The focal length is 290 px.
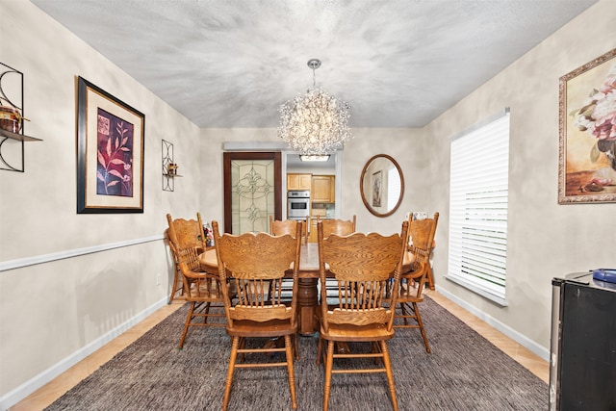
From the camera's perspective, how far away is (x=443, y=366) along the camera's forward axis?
6.89 ft

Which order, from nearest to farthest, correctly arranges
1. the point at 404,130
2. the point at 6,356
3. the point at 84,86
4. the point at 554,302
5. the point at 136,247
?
the point at 554,302 < the point at 6,356 < the point at 84,86 < the point at 136,247 < the point at 404,130

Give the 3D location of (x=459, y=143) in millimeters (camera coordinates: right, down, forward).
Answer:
(1825, -742, 3549)

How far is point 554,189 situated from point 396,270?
1.47 metres

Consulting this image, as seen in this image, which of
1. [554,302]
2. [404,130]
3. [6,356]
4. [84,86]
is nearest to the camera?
[554,302]

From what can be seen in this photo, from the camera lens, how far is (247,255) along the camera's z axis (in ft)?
5.24

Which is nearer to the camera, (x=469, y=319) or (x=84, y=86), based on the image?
(x=84, y=86)

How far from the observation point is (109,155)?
2518 millimetres

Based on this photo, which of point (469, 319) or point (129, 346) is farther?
point (469, 319)

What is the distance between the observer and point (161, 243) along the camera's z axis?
3.36m

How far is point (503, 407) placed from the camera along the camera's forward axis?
1.68 metres

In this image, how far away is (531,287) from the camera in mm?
2344

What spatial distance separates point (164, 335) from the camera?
8.62 feet

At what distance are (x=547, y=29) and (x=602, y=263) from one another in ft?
5.32

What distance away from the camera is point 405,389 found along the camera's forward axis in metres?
1.84

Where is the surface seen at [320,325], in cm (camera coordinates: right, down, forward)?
(8, 72, 177)

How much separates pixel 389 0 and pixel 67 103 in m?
2.27

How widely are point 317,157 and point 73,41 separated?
341 cm

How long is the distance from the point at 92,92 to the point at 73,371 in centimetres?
207

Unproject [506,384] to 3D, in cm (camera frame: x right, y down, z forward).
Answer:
(128, 115, 189)

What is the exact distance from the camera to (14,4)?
67.6 inches

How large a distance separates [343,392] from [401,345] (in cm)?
83

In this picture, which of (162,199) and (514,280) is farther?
(162,199)
